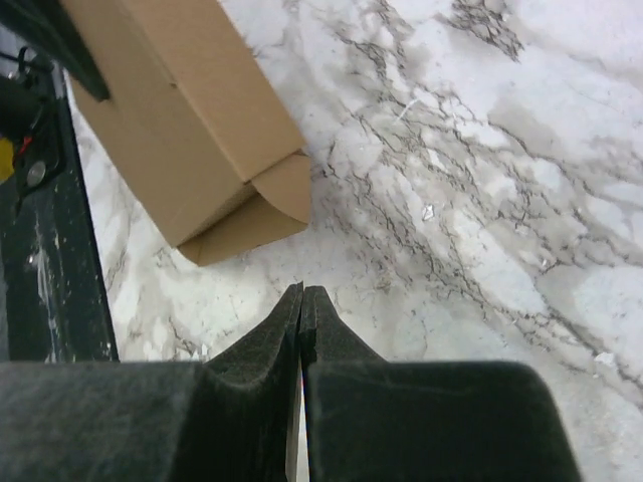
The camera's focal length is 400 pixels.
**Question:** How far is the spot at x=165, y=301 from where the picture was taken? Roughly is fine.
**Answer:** 33 centimetres

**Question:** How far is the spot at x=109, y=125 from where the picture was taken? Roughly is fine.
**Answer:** 25 centimetres

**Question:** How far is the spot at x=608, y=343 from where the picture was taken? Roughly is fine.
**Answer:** 20 centimetres

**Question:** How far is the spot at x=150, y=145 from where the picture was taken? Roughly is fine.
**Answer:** 20 centimetres

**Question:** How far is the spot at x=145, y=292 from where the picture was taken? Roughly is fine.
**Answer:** 34 centimetres

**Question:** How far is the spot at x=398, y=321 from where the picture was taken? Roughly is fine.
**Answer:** 25 centimetres

